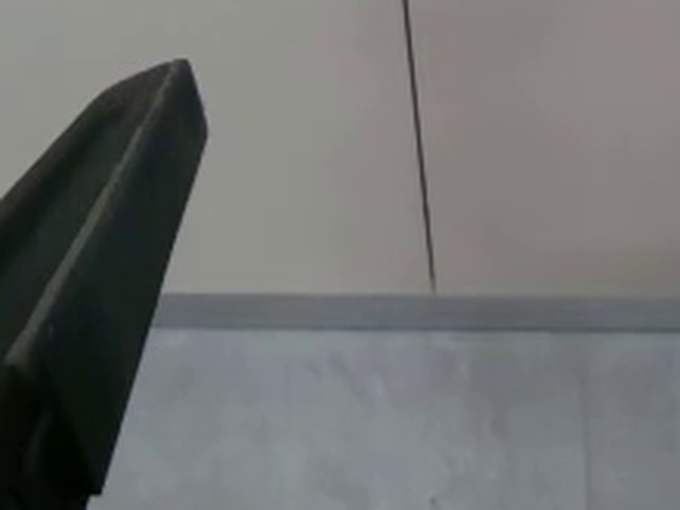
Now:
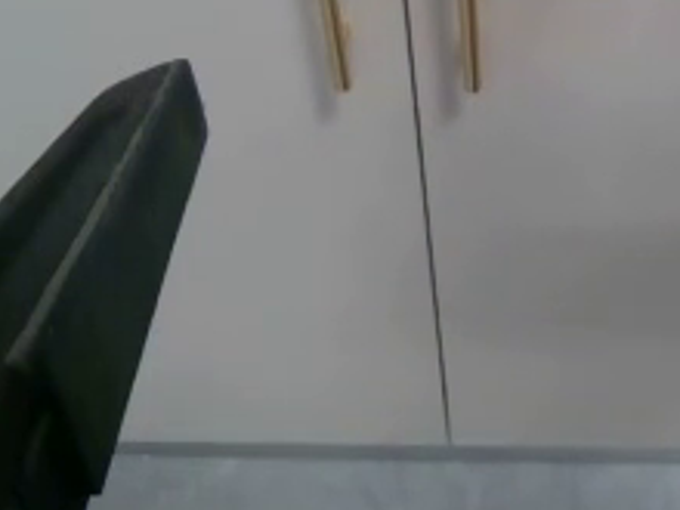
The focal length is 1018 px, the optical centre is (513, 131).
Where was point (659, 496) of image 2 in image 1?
out of view
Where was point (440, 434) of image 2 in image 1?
[422, 280]
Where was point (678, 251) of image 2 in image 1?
out of view
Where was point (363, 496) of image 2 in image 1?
[334, 365]
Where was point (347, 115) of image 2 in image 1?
out of view
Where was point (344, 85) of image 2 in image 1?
out of view
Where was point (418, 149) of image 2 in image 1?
out of view
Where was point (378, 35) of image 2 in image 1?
out of view
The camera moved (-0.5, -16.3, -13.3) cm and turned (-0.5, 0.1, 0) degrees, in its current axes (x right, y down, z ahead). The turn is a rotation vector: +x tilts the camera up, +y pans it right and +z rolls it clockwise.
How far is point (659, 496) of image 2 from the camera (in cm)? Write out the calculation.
In image 1: out of view, so can't triangulate
Estimated depth ≈ 96.5 cm
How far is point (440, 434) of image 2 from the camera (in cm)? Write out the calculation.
In image 1: (422, 280)
Lens distortion: small
With the camera's turn undone = (422, 280) rotated by (0.5, -0.1, 0) degrees = (420, 271)
Shift in y = 271 - 434 = -163 px
Pixels from centre = 271 - 131 = 140 px
Depth = (focal length × move down - pixels from centre × move ahead) / shift = (1018 × (-16.3) - 140 × (-13.3)) / (-163) = (-16593.4 - (-1862)) / (-163) = -14731.4 / (-163) = 90.4 cm
